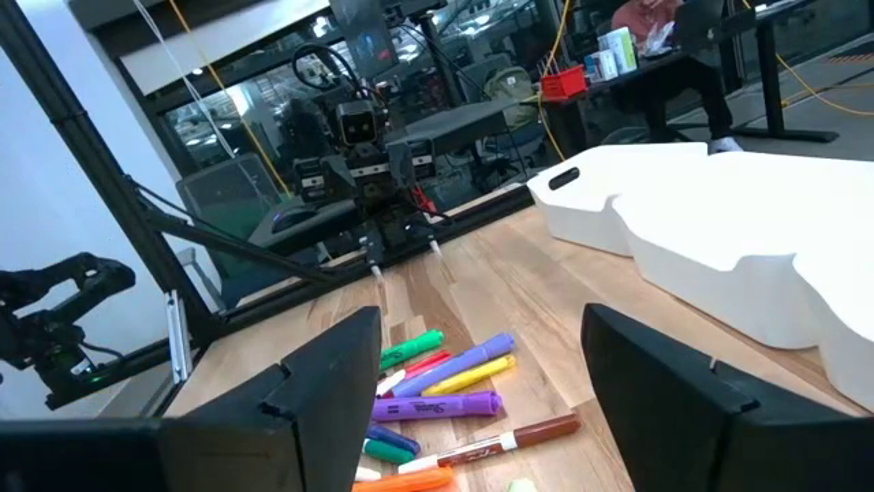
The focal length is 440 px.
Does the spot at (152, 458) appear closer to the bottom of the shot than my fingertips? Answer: yes
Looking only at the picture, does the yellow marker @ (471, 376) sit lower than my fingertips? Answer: yes
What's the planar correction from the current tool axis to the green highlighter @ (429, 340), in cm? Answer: 2.5cm left and 20.0cm down
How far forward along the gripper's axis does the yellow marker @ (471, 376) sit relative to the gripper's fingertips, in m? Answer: approx. 0.229m
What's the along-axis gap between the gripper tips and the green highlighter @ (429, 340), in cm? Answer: approx. 30.6cm
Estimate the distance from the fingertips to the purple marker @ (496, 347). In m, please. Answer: approx. 0.308m
